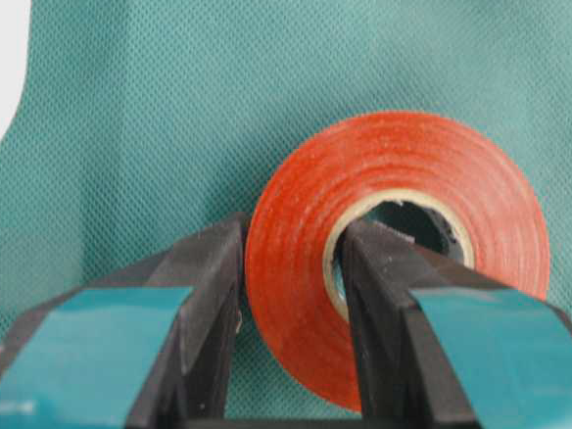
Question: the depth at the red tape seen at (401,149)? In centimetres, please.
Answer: 14.2

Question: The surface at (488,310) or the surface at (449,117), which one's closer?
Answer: surface at (488,310)

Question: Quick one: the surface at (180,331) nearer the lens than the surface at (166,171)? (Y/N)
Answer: Y.

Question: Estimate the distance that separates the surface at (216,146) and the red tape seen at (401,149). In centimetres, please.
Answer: 4.8

